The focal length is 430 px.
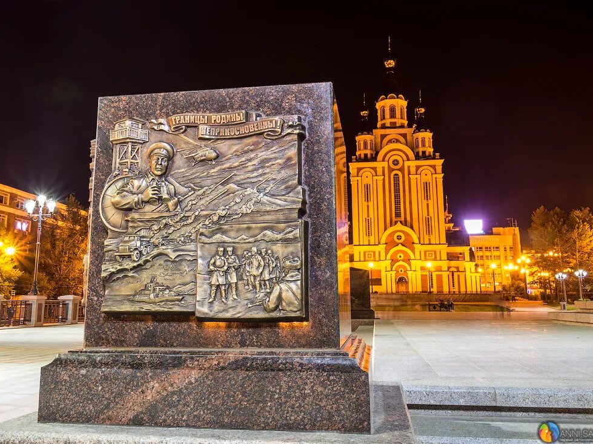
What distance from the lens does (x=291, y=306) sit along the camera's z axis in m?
2.69

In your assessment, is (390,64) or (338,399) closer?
(338,399)

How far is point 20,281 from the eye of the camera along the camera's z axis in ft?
97.4

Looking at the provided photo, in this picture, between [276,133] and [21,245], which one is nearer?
[276,133]

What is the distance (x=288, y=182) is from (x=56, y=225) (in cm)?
3593

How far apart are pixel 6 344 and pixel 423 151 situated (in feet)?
208

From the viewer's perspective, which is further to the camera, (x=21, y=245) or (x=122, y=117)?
(x=21, y=245)

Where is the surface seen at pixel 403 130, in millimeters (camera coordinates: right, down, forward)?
(16945, -14578, 67949)

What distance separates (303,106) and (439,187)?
212 feet

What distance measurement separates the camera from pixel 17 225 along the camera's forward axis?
138ft

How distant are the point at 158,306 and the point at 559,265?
4824 cm

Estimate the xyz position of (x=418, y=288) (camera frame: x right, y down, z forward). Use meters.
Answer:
(17.68, 9.61, 62.07)

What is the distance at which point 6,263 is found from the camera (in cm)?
2621

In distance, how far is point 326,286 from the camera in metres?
2.76

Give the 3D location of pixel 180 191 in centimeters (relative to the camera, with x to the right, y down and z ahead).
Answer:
(-79, -21, 295)

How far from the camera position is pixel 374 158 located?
6698cm

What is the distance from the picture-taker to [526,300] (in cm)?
4957

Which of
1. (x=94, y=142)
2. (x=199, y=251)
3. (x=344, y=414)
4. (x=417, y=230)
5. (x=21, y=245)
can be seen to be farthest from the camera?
(x=417, y=230)

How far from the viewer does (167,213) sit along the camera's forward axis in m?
2.93

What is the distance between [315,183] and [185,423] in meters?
1.69

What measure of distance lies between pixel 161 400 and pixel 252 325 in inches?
27.3

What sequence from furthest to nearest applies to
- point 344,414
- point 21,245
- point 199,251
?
point 21,245
point 199,251
point 344,414

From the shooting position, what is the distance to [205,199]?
9.56 feet
